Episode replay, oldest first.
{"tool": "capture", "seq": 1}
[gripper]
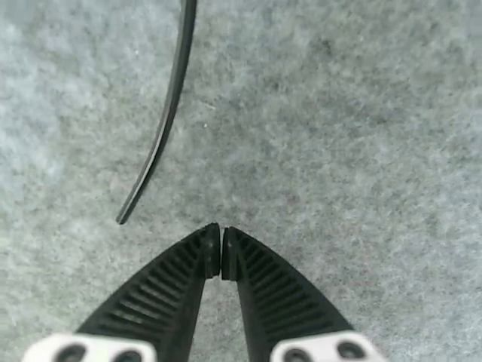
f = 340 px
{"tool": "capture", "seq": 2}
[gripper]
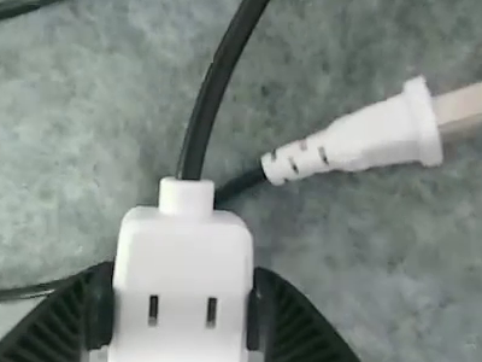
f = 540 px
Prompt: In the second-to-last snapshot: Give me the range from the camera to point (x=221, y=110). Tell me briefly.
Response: Roughly 117 mm.

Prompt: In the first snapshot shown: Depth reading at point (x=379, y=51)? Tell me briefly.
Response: Roughly 112 mm from the viewpoint.

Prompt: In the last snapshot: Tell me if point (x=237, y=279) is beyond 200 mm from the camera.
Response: no

